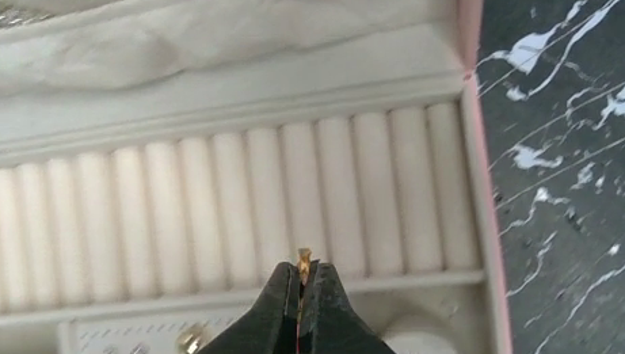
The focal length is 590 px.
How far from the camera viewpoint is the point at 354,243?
0.211 metres

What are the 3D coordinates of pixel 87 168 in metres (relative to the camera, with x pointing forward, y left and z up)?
(0.234, 0.088, 0.003)

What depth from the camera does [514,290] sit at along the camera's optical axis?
26.3 cm

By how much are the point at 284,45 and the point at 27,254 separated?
13.5cm

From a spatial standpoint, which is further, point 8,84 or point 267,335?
point 8,84

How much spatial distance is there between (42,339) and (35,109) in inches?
3.45

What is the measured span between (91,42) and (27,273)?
107 mm

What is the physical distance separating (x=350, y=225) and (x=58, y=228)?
11.6 cm

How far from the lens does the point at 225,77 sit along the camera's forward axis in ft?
0.687

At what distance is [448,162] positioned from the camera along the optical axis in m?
0.205

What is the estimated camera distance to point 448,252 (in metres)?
0.202

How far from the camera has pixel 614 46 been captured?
26.0 cm

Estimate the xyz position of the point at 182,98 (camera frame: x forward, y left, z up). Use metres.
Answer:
(0.214, 0.046, 0.028)

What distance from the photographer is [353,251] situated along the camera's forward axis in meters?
0.211

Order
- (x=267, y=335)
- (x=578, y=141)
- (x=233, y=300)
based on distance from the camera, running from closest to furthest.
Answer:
(x=267, y=335), (x=233, y=300), (x=578, y=141)

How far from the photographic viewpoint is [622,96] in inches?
10.17

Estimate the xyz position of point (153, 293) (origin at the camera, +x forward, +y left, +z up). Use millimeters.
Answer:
(224, 60, -45)

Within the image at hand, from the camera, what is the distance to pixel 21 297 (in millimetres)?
236

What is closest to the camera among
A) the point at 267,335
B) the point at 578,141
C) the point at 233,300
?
the point at 267,335

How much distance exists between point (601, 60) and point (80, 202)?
0.759 feet

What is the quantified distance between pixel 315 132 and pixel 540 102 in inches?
4.52

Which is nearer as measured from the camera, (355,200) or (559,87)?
(355,200)

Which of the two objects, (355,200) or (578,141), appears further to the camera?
(578,141)
